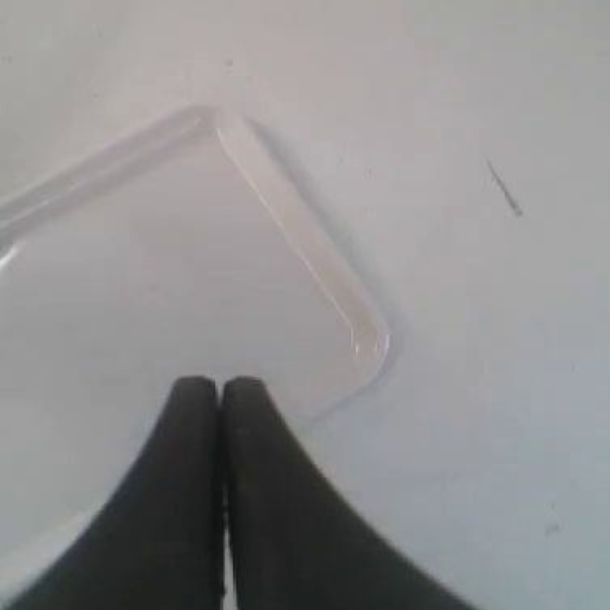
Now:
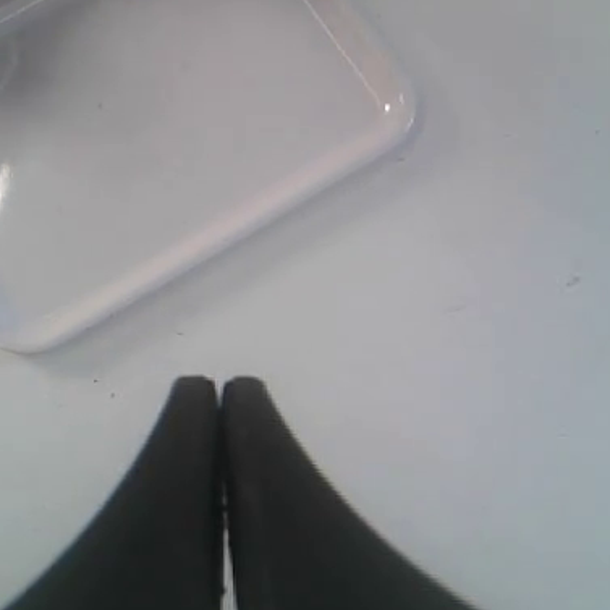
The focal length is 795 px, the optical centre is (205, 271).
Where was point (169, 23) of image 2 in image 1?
[144, 240]
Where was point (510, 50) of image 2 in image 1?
[484, 282]
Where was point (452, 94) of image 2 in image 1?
[425, 327]
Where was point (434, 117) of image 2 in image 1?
[407, 351]
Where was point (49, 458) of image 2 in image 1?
out of view
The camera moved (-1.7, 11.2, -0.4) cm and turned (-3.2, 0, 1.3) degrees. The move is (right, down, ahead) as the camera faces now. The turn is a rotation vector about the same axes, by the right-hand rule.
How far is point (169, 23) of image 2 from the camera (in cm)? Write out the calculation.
Same point in image 1: (144, 240)
Lens distortion: small
With the camera's turn undone = (144, 240) rotated by (3.2, 0, -1.3) degrees = (143, 197)
Disparity in y = 197 - 23 = 174 px
Pixels from centre = 197 - 271 = -74 px
Depth = (focal length · move down - pixels from centre · move ahead) / disparity = (795 · 11.2 - (-74) · (-0.4)) / 174 = (8904 - 29.6) / 174 = 8874.4 / 174 = 51.0 cm
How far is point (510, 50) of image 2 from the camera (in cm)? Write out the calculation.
Same point in image 1: (484, 282)
Lens distortion: small
With the camera's turn undone = (484, 282) rotated by (3.2, 0, -1.3) degrees = (484, 231)
Disparity in y = 231 - 50 = 181 px
Pixels from centre = 231 - 271 = -40 px
Depth = (focal length · move down - pixels from centre · move ahead) / disparity = (795 · 11.2 - (-40) · (-0.4)) / 181 = (8904 - 16) / 181 = 8888 / 181 = 49.1 cm
